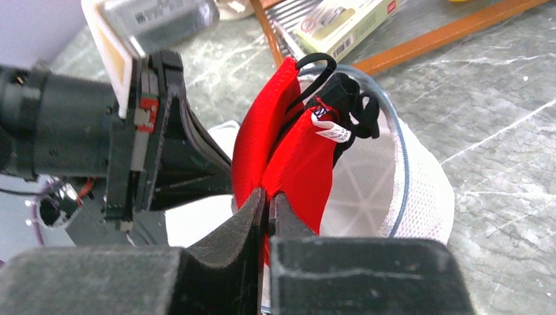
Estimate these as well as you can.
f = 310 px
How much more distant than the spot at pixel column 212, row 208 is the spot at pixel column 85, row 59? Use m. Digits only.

0.233

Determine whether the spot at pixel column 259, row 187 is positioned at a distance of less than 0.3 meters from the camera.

yes

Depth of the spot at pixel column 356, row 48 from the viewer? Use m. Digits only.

0.366

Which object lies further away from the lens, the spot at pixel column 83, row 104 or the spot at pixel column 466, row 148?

spot at pixel column 466, row 148

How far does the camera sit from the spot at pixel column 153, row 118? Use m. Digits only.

0.160

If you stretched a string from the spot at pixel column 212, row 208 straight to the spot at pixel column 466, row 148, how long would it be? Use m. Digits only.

0.264

